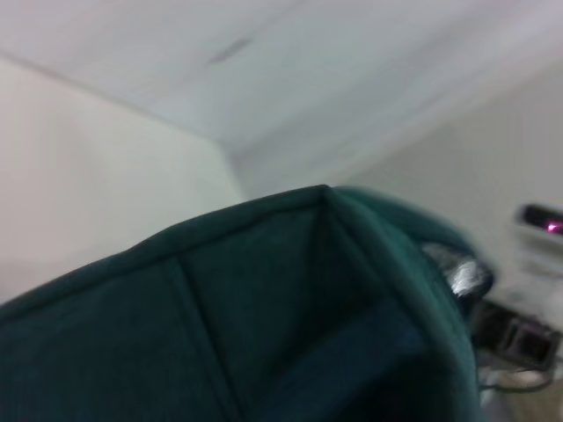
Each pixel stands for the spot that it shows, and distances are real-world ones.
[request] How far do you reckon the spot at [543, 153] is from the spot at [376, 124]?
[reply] Roughly 58.9 centimetres
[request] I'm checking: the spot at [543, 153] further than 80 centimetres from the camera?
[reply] Yes
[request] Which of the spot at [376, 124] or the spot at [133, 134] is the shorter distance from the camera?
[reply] The spot at [133, 134]
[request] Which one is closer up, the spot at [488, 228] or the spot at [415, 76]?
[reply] The spot at [415, 76]
